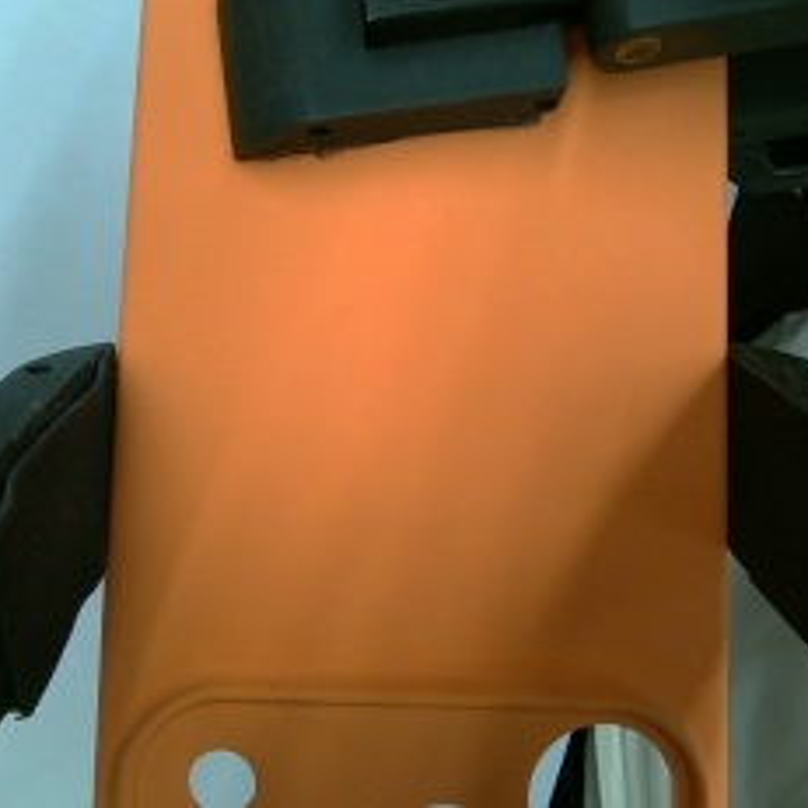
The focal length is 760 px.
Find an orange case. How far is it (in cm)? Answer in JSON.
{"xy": [414, 540], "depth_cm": 8.3}
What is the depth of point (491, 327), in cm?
8.6
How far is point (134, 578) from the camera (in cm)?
8.2
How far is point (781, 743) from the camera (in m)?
0.234
